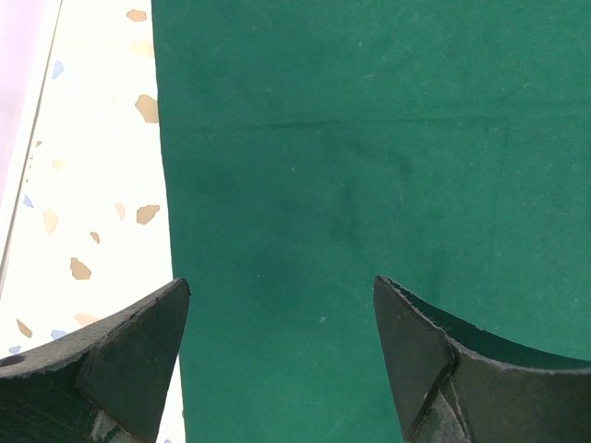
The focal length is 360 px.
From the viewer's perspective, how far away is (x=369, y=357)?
247mm

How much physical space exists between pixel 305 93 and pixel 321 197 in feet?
0.217

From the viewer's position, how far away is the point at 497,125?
0.714ft

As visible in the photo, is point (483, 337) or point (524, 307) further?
point (524, 307)

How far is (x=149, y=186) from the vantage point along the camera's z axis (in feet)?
0.807

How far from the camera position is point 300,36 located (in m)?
0.221

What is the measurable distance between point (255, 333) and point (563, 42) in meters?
0.265

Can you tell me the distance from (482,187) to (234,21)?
0.615 feet

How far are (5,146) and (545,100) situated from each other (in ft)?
1.177

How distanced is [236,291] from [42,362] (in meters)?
0.181

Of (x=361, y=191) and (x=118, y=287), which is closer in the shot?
(x=361, y=191)

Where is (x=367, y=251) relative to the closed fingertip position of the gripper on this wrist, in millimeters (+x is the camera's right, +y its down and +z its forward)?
(51, -7, 89)

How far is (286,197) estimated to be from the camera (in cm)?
23.7

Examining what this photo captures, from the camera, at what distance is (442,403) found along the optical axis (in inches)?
3.21

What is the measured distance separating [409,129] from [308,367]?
174 mm

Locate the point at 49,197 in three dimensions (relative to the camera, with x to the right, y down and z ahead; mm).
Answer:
(-180, -19, 255)

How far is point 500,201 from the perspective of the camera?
22.4cm

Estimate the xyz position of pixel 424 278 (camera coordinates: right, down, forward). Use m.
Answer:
(0.081, 0.035, 0.236)

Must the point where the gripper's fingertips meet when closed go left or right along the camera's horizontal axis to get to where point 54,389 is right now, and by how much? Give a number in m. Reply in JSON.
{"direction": "left", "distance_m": 0.037}

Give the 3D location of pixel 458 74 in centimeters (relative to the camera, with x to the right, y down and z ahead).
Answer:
(9.5, -9.1, 21.6)

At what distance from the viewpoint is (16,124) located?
250 mm

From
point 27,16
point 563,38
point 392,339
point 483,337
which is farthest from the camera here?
point 27,16

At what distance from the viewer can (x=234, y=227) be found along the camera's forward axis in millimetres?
244

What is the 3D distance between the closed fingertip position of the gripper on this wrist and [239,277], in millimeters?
107

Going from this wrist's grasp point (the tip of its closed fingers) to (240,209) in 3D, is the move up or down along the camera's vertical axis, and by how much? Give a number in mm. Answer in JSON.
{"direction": "up", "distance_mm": 35}

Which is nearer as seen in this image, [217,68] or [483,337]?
[483,337]

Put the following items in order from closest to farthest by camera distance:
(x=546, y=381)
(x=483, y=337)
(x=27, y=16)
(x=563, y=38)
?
(x=546, y=381) → (x=483, y=337) → (x=563, y=38) → (x=27, y=16)
